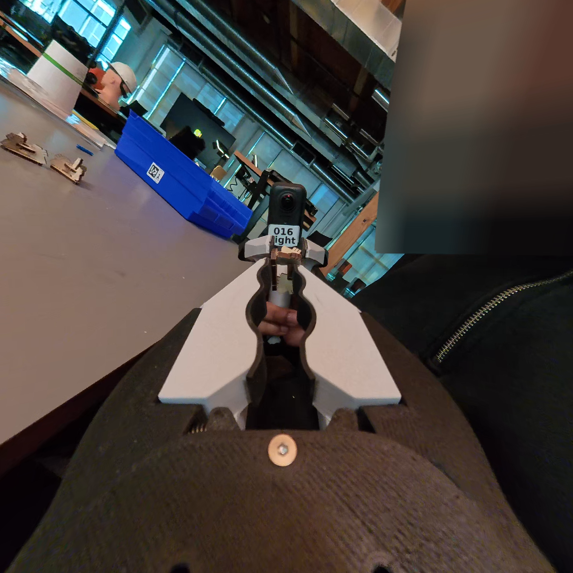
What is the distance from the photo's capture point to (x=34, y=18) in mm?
3468

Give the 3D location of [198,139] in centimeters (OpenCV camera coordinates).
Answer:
(-85.8, -144.2, 235.4)

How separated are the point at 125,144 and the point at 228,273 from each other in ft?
1.417

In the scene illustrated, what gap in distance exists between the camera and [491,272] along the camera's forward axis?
0.206 meters

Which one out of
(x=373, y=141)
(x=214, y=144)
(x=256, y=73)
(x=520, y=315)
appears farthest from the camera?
(x=256, y=73)

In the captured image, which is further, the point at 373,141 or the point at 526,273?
the point at 373,141

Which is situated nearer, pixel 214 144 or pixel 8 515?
pixel 8 515

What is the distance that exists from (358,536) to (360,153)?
4.994m

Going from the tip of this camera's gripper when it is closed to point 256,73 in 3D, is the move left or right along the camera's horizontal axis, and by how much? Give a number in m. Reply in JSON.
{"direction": "left", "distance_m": 0.602}

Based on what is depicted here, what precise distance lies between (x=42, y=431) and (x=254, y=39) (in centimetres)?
630.1

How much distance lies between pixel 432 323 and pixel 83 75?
85.7 centimetres

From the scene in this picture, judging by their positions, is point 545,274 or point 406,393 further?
point 545,274

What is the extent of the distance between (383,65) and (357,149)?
2.042 meters

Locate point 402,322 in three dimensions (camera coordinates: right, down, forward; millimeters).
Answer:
(115, 35, 238)

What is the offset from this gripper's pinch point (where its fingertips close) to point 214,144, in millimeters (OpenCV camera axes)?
(-1094, -2144, 3496)

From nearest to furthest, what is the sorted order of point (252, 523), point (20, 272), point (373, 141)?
point (252, 523) < point (20, 272) < point (373, 141)

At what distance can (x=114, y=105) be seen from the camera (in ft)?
7.458

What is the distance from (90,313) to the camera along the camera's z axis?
0.138 metres

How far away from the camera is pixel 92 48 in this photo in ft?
5.988

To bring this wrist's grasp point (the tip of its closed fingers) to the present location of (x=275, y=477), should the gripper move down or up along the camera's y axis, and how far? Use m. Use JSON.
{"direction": "down", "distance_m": 0.051}

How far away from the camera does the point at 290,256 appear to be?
141 millimetres

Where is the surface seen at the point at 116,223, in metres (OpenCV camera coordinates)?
(-0.183, -0.068, 0.259)

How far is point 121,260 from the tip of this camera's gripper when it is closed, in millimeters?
152

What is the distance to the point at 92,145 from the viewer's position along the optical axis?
469 mm

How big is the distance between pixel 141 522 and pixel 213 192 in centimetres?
75.8

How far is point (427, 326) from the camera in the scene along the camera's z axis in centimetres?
21.5

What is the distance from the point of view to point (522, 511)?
11.6 cm
